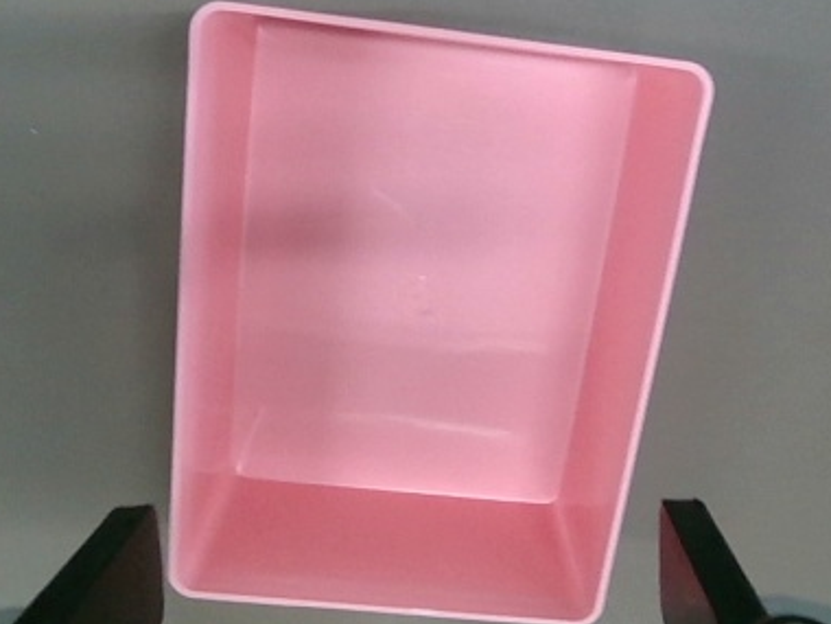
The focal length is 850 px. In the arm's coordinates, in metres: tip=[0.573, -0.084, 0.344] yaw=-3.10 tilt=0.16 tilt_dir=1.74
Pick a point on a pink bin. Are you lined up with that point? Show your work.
Pink bin: pixel (434, 220)
Where the gripper would land: (430, 151)
Gap right in the picture ≈ 0.001 m
Gap up in the picture ≈ -0.042 m
Picture right, in the arm's axes = (cos(yaw), sin(yaw)) = (cos(-3.10), sin(-3.10)) = (-0.999, -0.042)
Picture up, in the arm's axes = (-sin(yaw), cos(yaw)) = (0.042, -0.999)
Move = gap right × picture right + gap up × picture up = 0.001 × (-0.999, -0.042) + (-0.042) × (0.042, -0.999) = (-0.003, 0.042) m
New position = tip + move = (0.573, -0.084) + (-0.003, 0.042) = (0.570, -0.042) m
Length of the move = √((-0.003)² + 0.042²) = 0.042 m
Lined up (within 0.02 m)? 0.042 ≥ 0.02, so no
